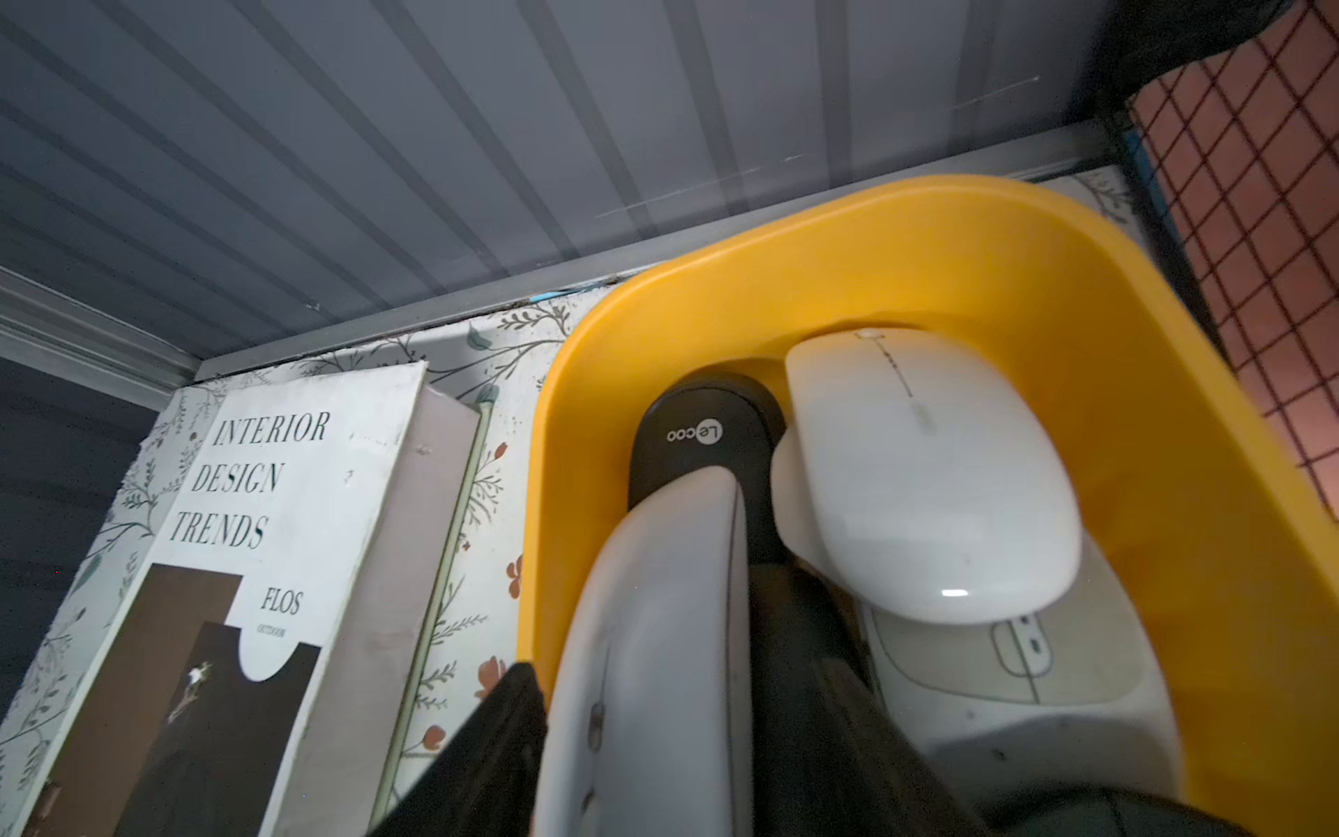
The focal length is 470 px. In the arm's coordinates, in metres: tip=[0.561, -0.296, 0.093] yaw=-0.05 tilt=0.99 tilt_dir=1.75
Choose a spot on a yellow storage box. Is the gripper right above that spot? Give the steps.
Yellow storage box: pixel (983, 259)
Spot straight below the gripper: (713, 681)
Offset right in the image ≈ 0.089 m
Offset up in the image ≈ 0.102 m
Image right, in the arm's axes = (cos(yaw), sin(yaw)) = (cos(-0.05), sin(-0.05)) = (0.999, -0.050)
Image up, in the arm's axes = (-sin(yaw), cos(yaw)) = (0.050, 0.999)
Move = offset right · image right + offset up · image up = 0.089 · (0.999, -0.050) + 0.102 · (0.050, 0.999) = (0.094, 0.097) m
Goal = tip + move = (0.561, -0.296) + (0.094, 0.097) = (0.655, -0.199) m
Length of the move = √(0.094² + 0.097²) = 0.135 m
Lined up (within 0.02 m)? 0.135 ≥ 0.02, so no
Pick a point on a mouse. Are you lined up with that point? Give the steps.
Mouse: pixel (923, 466)
Spot straight below the gripper: (713, 681)
Offset right in the image ≈ 0.058 m
Offset up in the image ≈ 0.042 m
Image right, in the arm's axes = (cos(yaw), sin(yaw)) = (cos(-0.05), sin(-0.05)) = (0.999, -0.050)
Image up, in the arm's axes = (-sin(yaw), cos(yaw)) = (0.050, 0.999)
Move = offset right · image right + offset up · image up = 0.058 · (0.999, -0.050) + 0.042 · (0.050, 0.999) = (0.060, 0.039) m
Goal = tip + move = (0.561, -0.296) + (0.060, 0.039) = (0.621, -0.257) m
Length of the move = √(0.060² + 0.039²) = 0.072 m
Lined up (within 0.02 m)? 0.072 ≥ 0.02, so no
